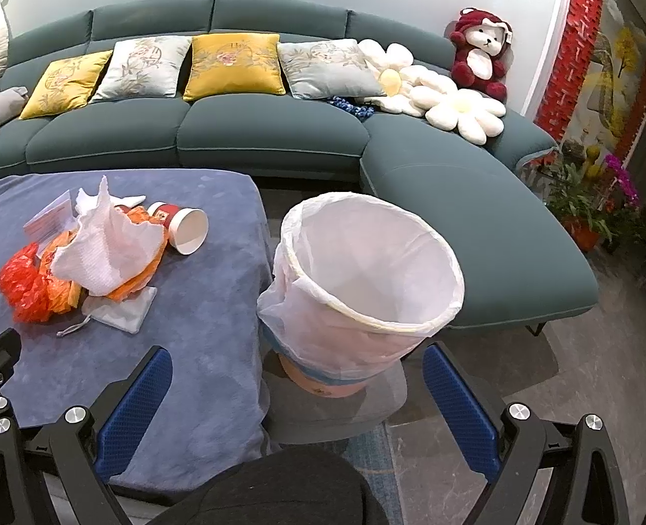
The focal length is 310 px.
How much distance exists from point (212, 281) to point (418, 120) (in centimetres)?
126.3

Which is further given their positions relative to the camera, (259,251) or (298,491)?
(259,251)

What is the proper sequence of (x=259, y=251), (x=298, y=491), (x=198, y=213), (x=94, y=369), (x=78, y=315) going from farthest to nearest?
(x=259, y=251) → (x=198, y=213) → (x=78, y=315) → (x=94, y=369) → (x=298, y=491)

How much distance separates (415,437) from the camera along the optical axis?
71.9 centimetres

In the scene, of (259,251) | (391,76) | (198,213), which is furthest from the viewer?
(391,76)

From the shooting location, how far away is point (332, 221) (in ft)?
1.58

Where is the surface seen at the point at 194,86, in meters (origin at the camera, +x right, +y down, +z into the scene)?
(-0.535, -0.757, 1.079)

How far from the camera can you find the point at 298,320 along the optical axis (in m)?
0.34

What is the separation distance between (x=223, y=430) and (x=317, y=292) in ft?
0.58

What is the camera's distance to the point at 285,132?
3.346 ft

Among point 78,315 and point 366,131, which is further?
point 366,131

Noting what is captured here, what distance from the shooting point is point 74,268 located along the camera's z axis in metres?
0.27

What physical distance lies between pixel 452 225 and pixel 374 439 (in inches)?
22.88

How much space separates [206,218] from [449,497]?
883 mm

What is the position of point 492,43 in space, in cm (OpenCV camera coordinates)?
(105.5, -130.9, 130.3)

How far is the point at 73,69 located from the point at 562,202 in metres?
2.67

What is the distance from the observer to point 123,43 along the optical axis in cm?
99.7

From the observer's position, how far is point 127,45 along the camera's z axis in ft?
3.23

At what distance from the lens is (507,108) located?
1.32 meters

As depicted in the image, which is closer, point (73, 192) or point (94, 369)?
point (94, 369)

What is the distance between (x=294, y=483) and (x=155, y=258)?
32.4cm

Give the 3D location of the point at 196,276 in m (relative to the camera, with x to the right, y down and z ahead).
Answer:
(-0.178, 0.020, 0.409)

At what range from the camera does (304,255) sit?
18.60 inches
